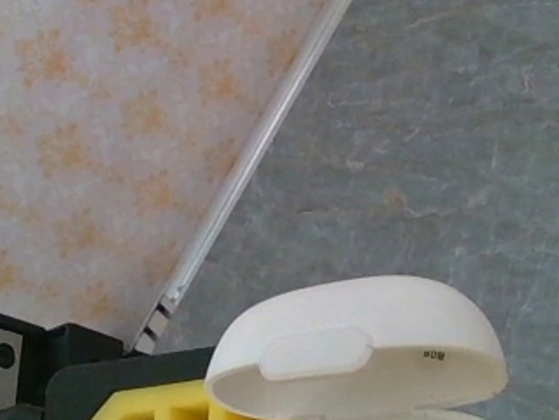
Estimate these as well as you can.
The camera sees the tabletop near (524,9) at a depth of 57.6cm.
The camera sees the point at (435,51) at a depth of 61.9cm.
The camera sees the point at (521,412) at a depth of 47.2cm.
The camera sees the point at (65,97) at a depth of 65.1cm.
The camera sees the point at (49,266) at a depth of 71.1cm.
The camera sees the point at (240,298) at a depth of 66.8cm.
